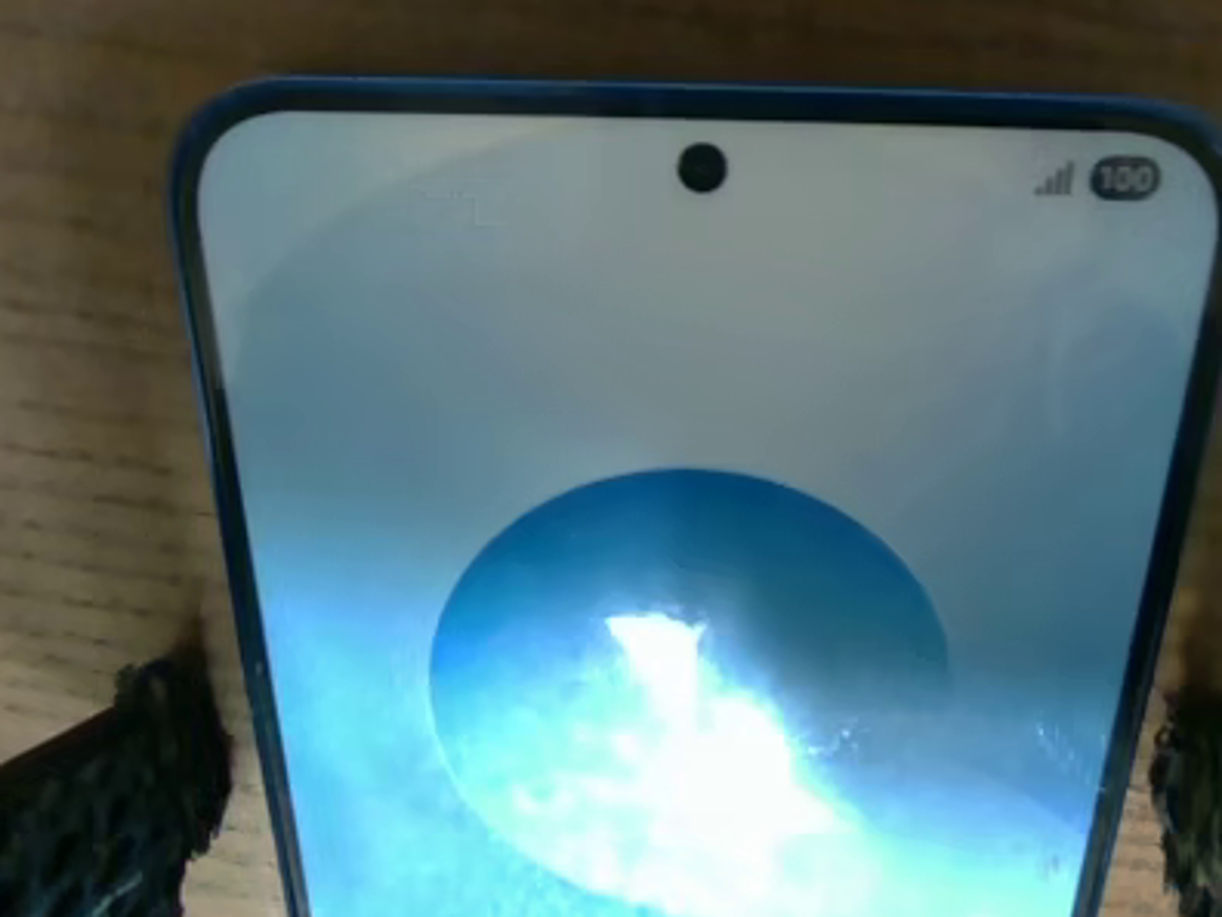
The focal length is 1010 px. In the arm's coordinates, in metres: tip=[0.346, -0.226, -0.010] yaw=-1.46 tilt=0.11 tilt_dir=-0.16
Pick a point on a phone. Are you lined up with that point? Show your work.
Phone: pixel (708, 375)
Where the gripper would land: (682, 757)
Gap right in the picture ≈ 0.001 m
Gap up in the picture ≈ 0.039 m
Picture right, in the arm's axes = (cos(yaw), sin(yaw)) = (cos(-1.46), sin(-1.46)) = (0.111, -0.994)
Picture up, in the arm's axes = (-sin(yaw), cos(yaw)) = (0.994, 0.111)
Move = gap right · picture right + gap up · picture up = 0.001 · (0.111, -0.994) + 0.039 · (0.994, 0.111) = (0.039, 0.003) m
New position = tip + move = (0.346, -0.226) + (0.039, 0.003) = (0.385, -0.223) m
Distance to move = √(0.039² + 0.003²) = 0.039 m
Lined up (within 0.02 m)? 0.039 ≥ 0.02, so no
